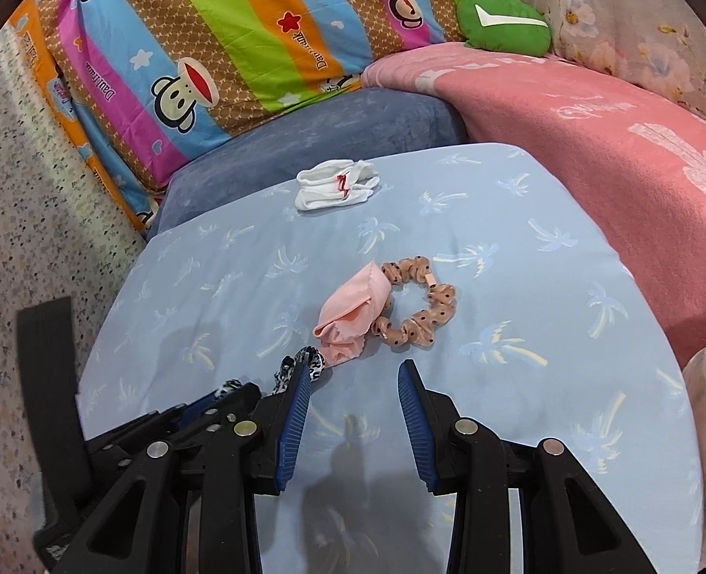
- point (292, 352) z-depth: 22 centimetres.
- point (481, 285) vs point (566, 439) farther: Point (481, 285).
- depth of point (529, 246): 22 centimetres.
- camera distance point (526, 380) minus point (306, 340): -7 centimetres.
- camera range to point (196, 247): 39 centimetres.
